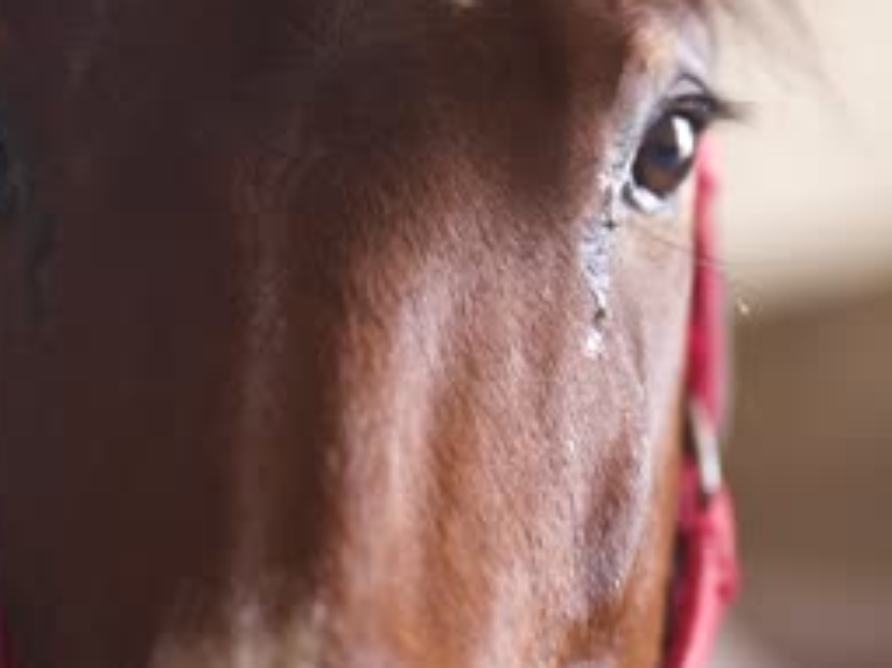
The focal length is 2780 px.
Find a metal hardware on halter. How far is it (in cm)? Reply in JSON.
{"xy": [704, 449], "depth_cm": 94.2}
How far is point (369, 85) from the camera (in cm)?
76.9
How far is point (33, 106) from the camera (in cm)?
79.2
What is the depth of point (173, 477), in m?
0.729
